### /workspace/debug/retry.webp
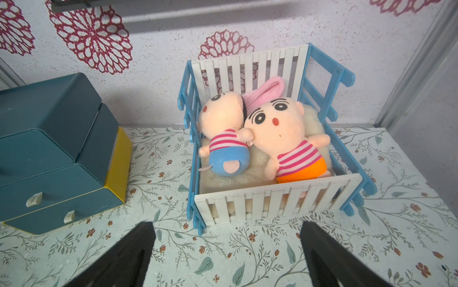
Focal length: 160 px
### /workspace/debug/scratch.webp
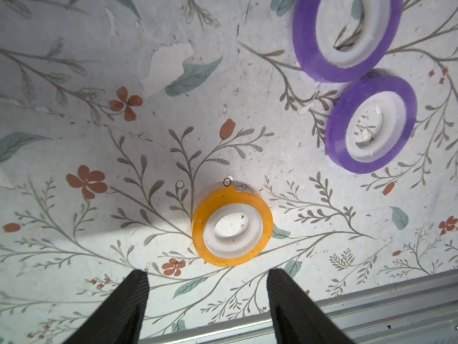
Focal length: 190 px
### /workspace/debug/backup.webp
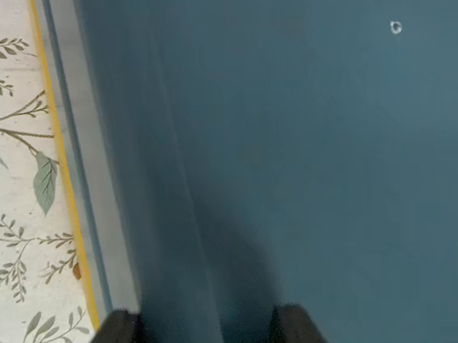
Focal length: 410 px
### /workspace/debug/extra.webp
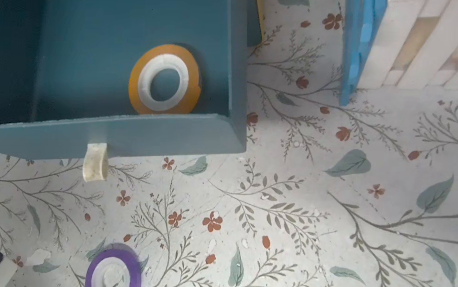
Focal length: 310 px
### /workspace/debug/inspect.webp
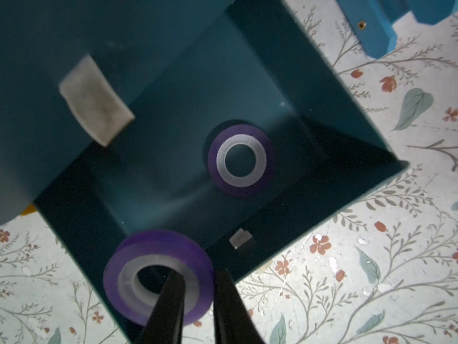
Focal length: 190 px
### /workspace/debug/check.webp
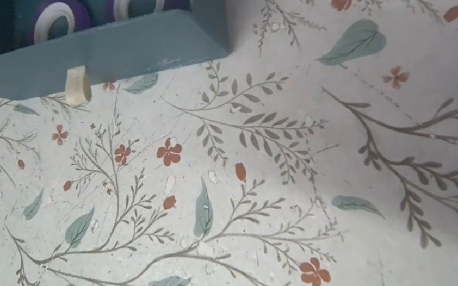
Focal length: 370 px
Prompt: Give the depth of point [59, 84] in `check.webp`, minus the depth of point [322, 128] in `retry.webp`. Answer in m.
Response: -0.094

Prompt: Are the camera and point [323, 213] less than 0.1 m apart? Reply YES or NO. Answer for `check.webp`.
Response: NO

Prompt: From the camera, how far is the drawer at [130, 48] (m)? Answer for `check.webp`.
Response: 0.197

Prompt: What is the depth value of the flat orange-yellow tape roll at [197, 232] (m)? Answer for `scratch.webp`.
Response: 0.126

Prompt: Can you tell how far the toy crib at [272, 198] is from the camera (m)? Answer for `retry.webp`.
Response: 0.274

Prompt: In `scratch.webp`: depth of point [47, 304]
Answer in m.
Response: 0.123

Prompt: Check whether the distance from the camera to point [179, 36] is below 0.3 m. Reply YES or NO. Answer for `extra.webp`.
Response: YES

